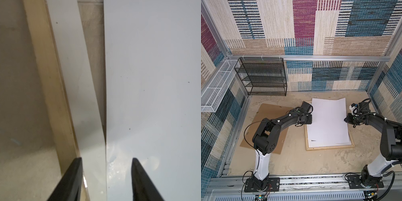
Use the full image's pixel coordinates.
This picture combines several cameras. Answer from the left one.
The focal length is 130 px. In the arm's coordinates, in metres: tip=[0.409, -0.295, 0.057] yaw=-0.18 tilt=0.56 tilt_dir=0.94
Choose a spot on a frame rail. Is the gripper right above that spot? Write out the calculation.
Frame rail: pixel (45, 56)
Spot straight below the gripper: (94, 146)
Offset right in the image ≈ -0.043 m
Offset up in the image ≈ 0.078 m
Image right, in the arm's axes = (cos(yaw), sin(yaw)) = (cos(-0.18), sin(-0.18)) = (0.984, -0.179)
Image up, in the arm's axes = (-sin(yaw), cos(yaw)) = (0.179, 0.984)
Move = offset right × image right + offset up × image up = -0.043 × (0.984, -0.179) + 0.078 × (0.179, 0.984) = (-0.028, 0.084) m
Target = tip + move = (0.409, -0.295) + (-0.028, 0.084) = (0.381, -0.211) m
Length of the move = √((-0.028)² + 0.084²) = 0.089 m
Lined up (within 0.02 m)? 0.089 ≥ 0.02, so no
